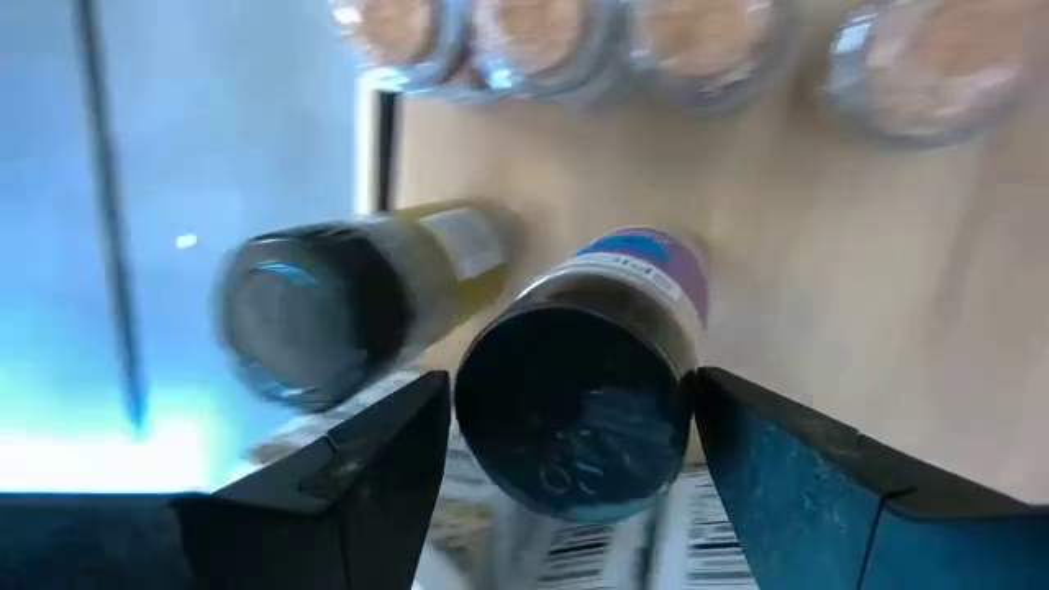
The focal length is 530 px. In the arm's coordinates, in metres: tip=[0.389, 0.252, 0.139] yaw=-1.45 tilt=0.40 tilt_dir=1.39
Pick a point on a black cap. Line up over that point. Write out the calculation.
Black cap: pixel (315, 310)
Spot straight below the gripper: (576, 392)
Offset right in the picture ≈ -0.055 m
Offset up in the picture ≈ 0.015 m
Picture right, in the arm's axes = (cos(yaw), sin(yaw)) = (cos(-1.45), sin(-1.45)) = (0.121, -0.993)
Picture up, in the arm's axes = (-sin(yaw), cos(yaw)) = (0.993, 0.121)
Move = offset right × picture right + offset up × picture up = -0.055 × (0.121, -0.993) + 0.015 × (0.993, 0.121) = (0.008, 0.056) m
New position = tip + move = (0.389, 0.252) + (0.008, 0.056) = (0.397, 0.308) m
Length of the move = √(0.008² + 0.056²) = 0.057 m
Already lined up (within 0.02 m)? 0.057 ≥ 0.02, so no
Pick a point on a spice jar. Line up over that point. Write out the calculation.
Spice jar: pixel (708, 43)
Spot straight below the gripper: (576, 392)
Offset right in the picture ≈ 0.019 m
Offset up in the picture ≈ 0.071 m
Picture right, in the arm's axes = (cos(yaw), sin(yaw)) = (cos(-1.45), sin(-1.45)) = (0.121, -0.993)
Picture up, in the arm's axes = (-sin(yaw), cos(yaw)) = (0.993, 0.121)
Move = offset right × picture right + offset up × picture up = 0.019 × (0.121, -0.993) + 0.071 × (0.993, 0.121) = (0.073, -0.010) m
New position = tip + move = (0.389, 0.252) + (0.073, -0.010) = (0.462, 0.242) m
Length of the move = √(0.073² + (-0.010)²) = 0.074 m
Already lined up (within 0.02 m)? 0.074 ≥ 0.02, so no
